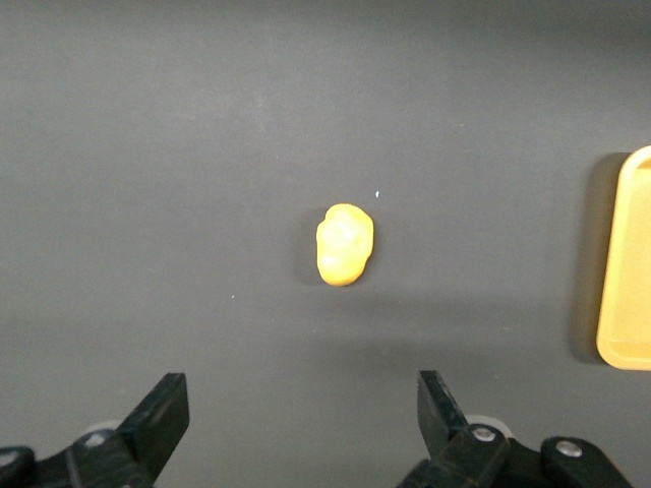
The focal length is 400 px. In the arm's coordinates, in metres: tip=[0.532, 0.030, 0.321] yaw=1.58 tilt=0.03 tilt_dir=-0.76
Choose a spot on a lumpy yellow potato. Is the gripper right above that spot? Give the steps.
Lumpy yellow potato: at (344, 234)
Going straight down, the gripper lands at: (325, 276)
Gap right in the image ≈ 0.022 m
Gap up in the image ≈ 0.048 m
Image right, in the arm's axes = (cos(yaw), sin(yaw)) = (cos(1.58), sin(1.58)) = (-0.009, 1.000)
Image up, in the arm's axes = (-sin(yaw), cos(yaw)) = (-1.000, -0.009)
Move = gap right × image right + gap up × image up = 0.022 × (-0.009, 1.000) + 0.048 × (-1.000, -0.009) = (-0.048, 0.022) m
Target = tip + move = (0.532, 0.030) + (-0.048, 0.022) = (0.484, 0.052) m
Length of the move = √((-0.048)² + 0.022²) = 0.053 m
Lined up (within 0.02 m)? 0.053 ≥ 0.02, so no
